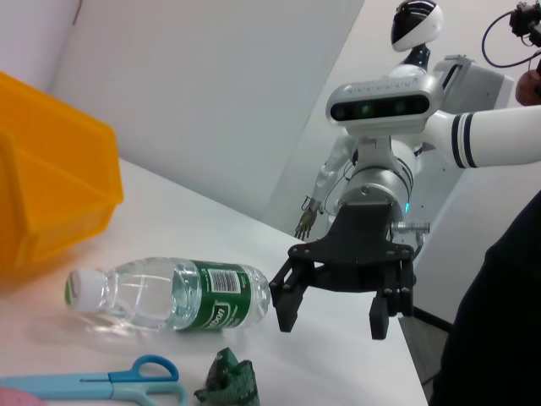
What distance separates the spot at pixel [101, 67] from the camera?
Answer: 32.6 in
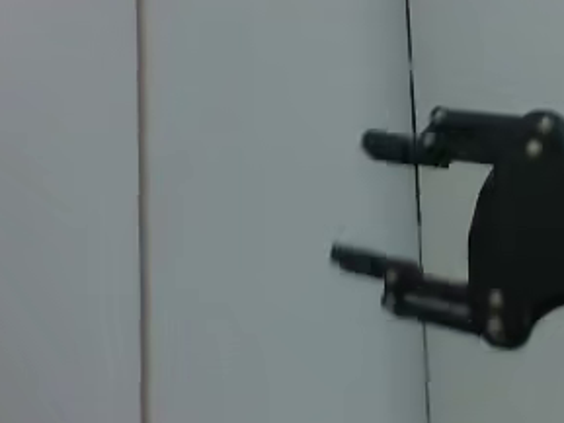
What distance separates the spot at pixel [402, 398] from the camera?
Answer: 37.6 in
